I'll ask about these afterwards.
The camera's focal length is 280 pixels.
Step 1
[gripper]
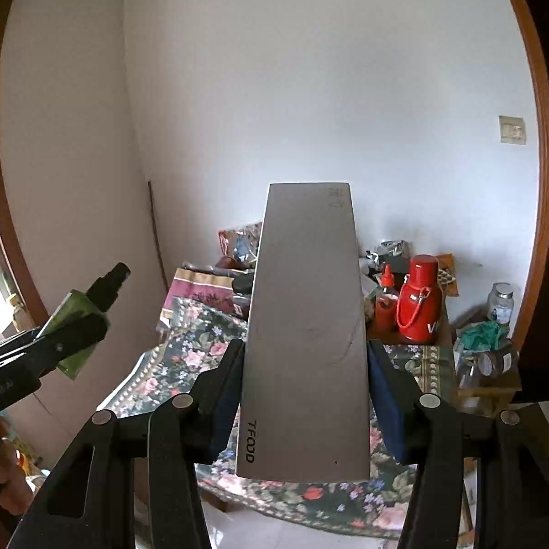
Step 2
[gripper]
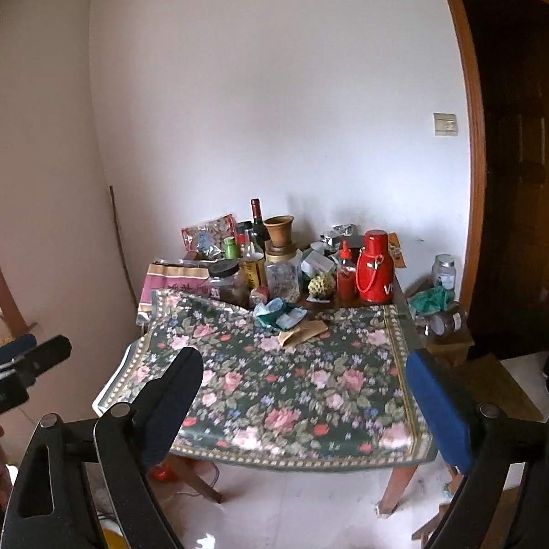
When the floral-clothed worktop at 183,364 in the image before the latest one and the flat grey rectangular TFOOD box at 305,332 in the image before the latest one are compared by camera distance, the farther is the floral-clothed worktop.
